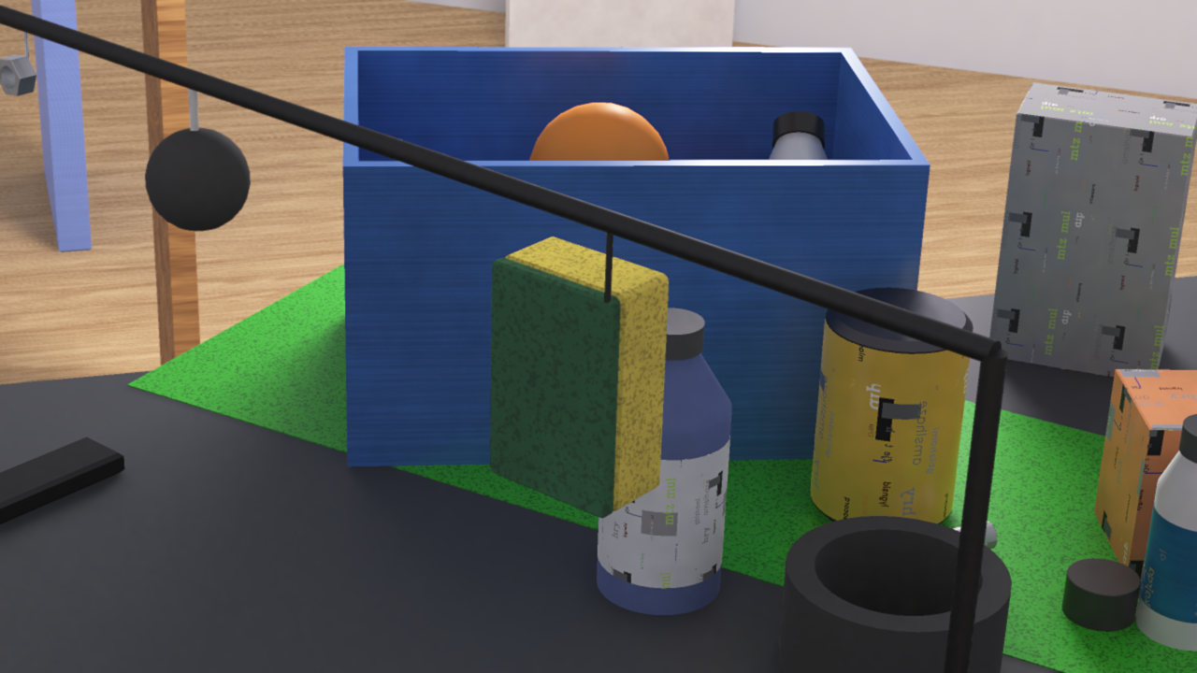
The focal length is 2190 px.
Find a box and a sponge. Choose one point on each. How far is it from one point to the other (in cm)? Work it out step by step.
Box: at (1092, 228), depth ≈ 126.6 cm
Sponge: at (577, 375), depth ≈ 79.2 cm
Difference in the image plane ≈ 30.4 cm
Depth difference = 126.6 - 79.2 = 47.4 cm
Total distance = √(difference in the image plane² + depth difference²) = √(30.4² + 47.4²) = 56.3 cm
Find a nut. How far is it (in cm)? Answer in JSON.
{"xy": [17, 75], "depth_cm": 94.9}
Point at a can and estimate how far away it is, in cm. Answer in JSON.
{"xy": [888, 415], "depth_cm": 108.2}
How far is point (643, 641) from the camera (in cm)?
101.9
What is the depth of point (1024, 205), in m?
1.27
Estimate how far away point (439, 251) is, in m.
1.12
